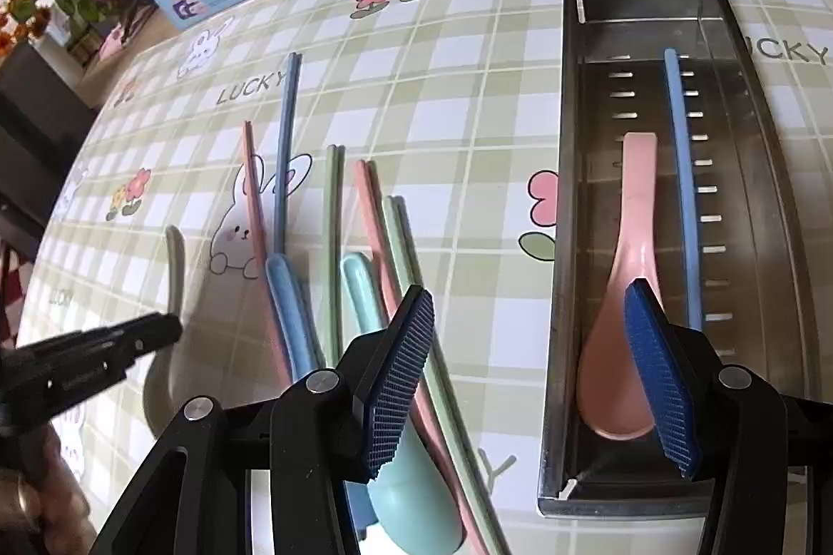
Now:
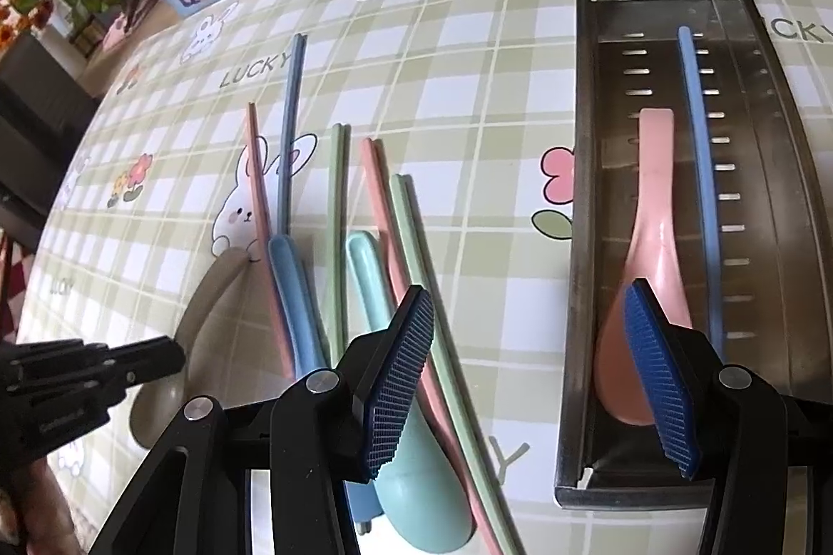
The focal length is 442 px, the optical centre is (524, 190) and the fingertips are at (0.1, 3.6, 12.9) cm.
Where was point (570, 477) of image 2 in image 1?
[552, 488]
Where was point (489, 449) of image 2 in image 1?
[478, 461]
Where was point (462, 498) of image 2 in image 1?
[452, 507]
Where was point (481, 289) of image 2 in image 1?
[469, 308]
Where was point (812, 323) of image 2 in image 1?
[789, 341]
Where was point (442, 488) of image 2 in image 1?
[433, 498]
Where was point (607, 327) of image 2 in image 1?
[590, 343]
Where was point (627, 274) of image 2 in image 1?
[610, 292]
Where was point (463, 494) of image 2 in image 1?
[453, 503]
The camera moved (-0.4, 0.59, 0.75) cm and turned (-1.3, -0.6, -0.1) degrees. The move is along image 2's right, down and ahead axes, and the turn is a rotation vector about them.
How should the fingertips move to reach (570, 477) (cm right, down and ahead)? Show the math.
Same point in image 1: (552, 488)
Lens distortion: too large to triangulate
Estimated depth ~ 11.2 cm
Right of the camera ~ 1.4 cm
Down from the camera ~ 8.6 cm
From the fingertips = (right, down, depth) - fingertips = (1.4, 8.6, 11.2) - (0.1, 3.6, 12.9) = (1.3, 5.0, -1.7) cm
Would the fingertips close on that exact spot? no
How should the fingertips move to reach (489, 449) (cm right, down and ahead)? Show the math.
Same point in image 1: (478, 461)
Lens distortion: too large to triangulate
Estimated depth ~ 15.6 cm
Right of the camera ~ -1.4 cm
Down from the camera ~ 10.5 cm
From the fingertips = (right, down, depth) - fingertips = (-1.4, 10.5, 15.6) - (0.1, 3.6, 12.9) = (-1.5, 6.9, 2.7) cm
Would the fingertips close on that exact spot? no
